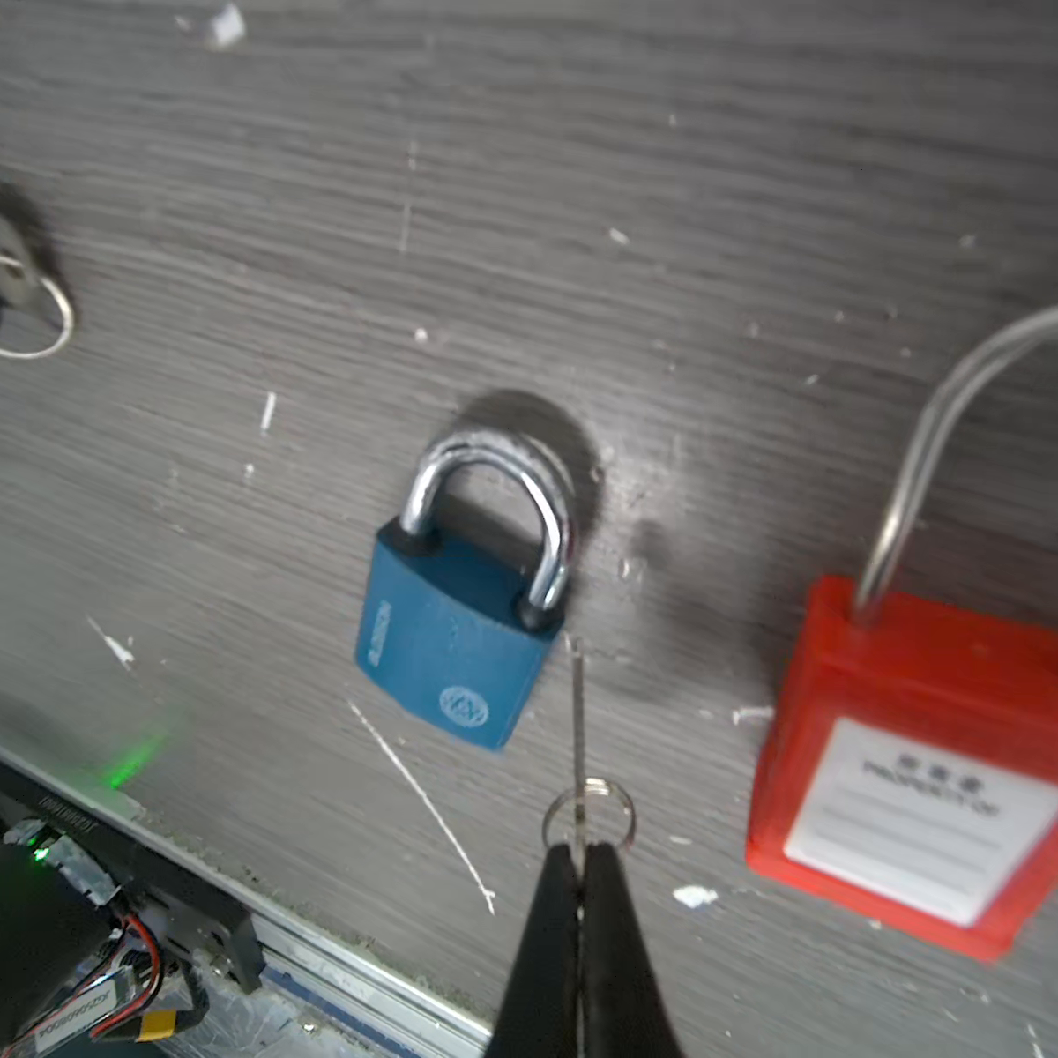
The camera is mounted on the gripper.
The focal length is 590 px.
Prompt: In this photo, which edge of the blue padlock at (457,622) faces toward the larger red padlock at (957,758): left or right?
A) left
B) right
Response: B)

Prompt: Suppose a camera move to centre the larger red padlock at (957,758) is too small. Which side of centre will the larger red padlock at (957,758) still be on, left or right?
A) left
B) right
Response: B)

